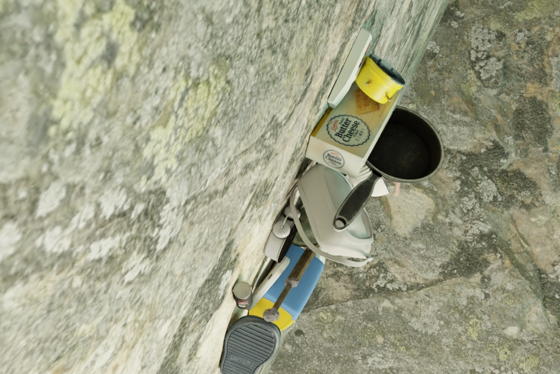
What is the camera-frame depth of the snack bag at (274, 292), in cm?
125.9
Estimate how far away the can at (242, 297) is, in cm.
95.5
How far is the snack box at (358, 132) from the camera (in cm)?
103.0
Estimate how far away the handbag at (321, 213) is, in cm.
108.0
